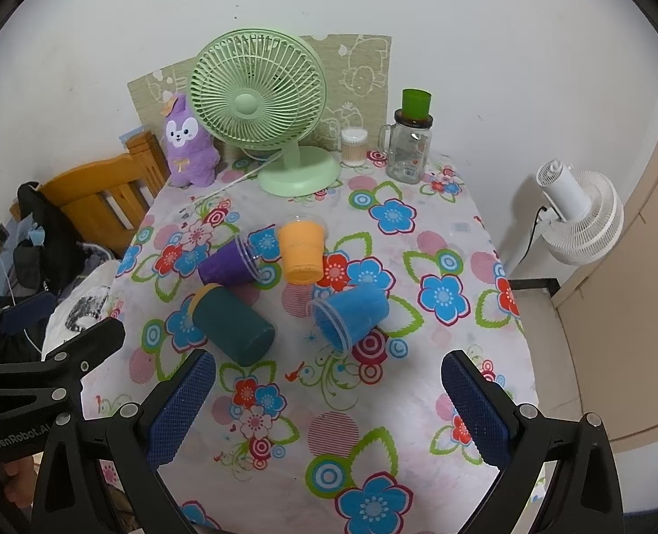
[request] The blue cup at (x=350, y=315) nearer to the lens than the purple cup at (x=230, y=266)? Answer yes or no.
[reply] Yes.
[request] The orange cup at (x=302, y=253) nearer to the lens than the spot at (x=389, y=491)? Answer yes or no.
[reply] No.
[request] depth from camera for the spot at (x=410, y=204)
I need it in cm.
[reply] It's about 48.7cm away.
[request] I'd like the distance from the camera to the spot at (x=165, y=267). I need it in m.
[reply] Looks like 0.428m.
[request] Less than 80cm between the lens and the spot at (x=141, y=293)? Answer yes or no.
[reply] Yes.
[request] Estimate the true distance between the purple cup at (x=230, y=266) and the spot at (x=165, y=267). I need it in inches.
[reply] 7.1in
